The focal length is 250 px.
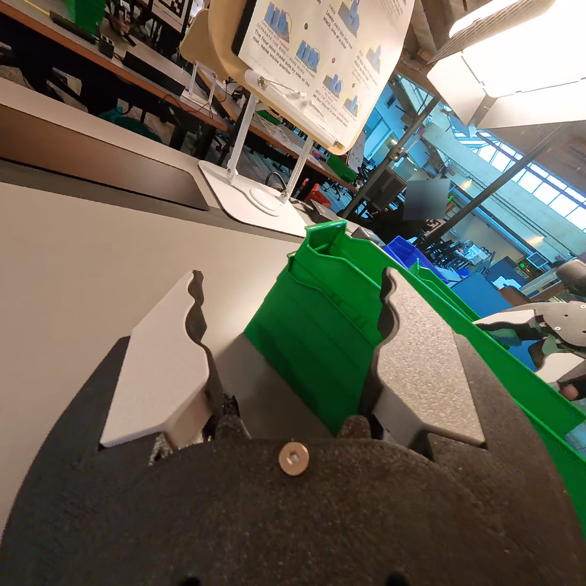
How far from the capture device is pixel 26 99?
0.27 metres

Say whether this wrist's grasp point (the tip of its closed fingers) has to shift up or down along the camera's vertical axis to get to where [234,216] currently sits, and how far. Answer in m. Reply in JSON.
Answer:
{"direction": "up", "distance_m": 0.103}

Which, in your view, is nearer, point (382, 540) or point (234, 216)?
point (382, 540)

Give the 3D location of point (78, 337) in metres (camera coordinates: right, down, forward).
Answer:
(-0.138, 0.029, 0.158)

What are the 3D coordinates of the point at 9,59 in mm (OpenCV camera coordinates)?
(-1663, -1373, 1443)

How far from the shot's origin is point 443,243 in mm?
4434

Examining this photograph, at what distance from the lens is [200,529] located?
0.04m

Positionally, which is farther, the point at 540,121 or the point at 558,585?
the point at 540,121

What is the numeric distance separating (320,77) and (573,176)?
6.68 meters

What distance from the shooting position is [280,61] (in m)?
0.36

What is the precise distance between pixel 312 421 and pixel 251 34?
0.46m

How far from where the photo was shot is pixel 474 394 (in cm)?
6.7

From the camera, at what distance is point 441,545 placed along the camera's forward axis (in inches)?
1.57

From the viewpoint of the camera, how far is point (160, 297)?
0.701 feet

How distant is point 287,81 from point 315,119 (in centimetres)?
8.6

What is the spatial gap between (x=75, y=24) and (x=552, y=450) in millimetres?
1771

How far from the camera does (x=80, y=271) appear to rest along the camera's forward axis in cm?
18.7

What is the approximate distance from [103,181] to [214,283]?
16.2 centimetres

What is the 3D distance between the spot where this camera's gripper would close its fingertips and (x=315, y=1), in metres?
0.42

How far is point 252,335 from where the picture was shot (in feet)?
0.78

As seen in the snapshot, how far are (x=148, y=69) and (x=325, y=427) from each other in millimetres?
1621

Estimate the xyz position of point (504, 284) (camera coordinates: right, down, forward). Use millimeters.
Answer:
(4230, -174, 4913)

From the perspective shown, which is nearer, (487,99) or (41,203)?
(41,203)

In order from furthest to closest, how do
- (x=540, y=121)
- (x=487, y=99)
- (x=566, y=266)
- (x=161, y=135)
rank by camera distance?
(x=161, y=135), (x=487, y=99), (x=540, y=121), (x=566, y=266)

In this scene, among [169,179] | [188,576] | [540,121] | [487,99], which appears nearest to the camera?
[188,576]

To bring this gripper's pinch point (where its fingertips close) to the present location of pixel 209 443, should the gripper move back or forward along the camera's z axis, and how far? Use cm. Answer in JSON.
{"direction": "back", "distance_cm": 10.0}

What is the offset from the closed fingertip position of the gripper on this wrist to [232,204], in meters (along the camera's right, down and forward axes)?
(-0.100, -0.131, 0.254)
